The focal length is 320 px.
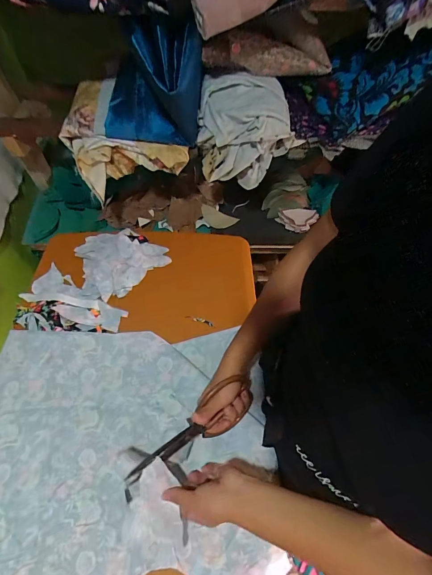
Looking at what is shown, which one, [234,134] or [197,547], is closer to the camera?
[197,547]

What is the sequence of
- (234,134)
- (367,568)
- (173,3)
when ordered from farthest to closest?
(234,134) → (173,3) → (367,568)

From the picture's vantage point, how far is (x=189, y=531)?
457 millimetres

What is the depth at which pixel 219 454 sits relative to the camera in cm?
50.1

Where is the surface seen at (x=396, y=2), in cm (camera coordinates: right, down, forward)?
(26.6, -42.0, 46.5)

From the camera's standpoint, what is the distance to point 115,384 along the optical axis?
1.798 ft

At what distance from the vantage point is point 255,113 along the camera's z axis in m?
0.597

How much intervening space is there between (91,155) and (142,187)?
12.41 inches

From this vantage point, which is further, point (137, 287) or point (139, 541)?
point (137, 287)

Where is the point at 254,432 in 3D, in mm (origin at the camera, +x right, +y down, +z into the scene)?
(63, 238, 518)

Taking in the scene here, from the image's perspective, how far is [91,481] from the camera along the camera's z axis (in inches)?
19.31

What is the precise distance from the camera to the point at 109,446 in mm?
503

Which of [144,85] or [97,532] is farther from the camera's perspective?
[144,85]

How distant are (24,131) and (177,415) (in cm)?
70.5

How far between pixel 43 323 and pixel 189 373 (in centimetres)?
31.2

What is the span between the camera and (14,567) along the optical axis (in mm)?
441

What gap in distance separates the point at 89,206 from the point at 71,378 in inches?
20.42

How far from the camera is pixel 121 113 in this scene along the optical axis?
2.070 feet

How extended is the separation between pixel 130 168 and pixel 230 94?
257 millimetres

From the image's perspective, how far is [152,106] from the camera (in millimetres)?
630

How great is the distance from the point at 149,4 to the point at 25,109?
0.479 m

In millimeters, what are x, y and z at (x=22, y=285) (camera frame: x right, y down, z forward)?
(-564, -5, 919)

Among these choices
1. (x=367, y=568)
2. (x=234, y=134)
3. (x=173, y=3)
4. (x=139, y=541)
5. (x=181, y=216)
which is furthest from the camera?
(x=181, y=216)
